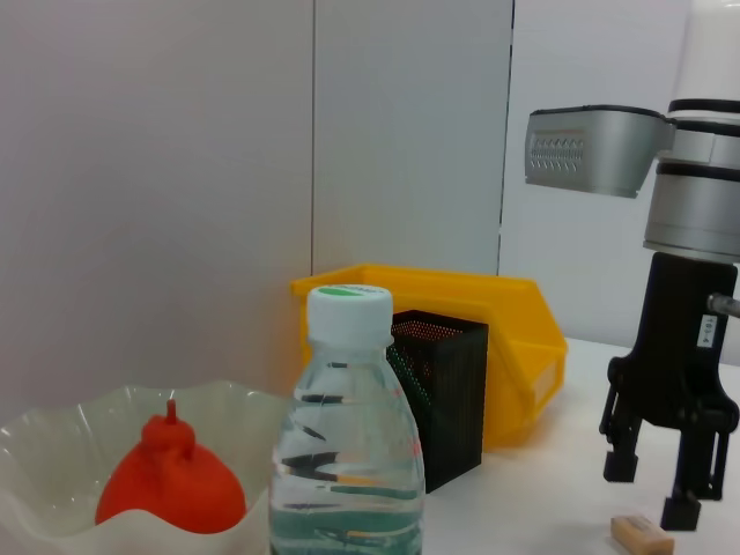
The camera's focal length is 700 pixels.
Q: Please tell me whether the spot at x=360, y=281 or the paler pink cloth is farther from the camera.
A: I can't find the paler pink cloth in this picture.
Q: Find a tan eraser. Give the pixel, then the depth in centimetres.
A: x=643, y=534, 42 centimeters
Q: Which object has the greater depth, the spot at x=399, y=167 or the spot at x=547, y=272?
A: the spot at x=547, y=272
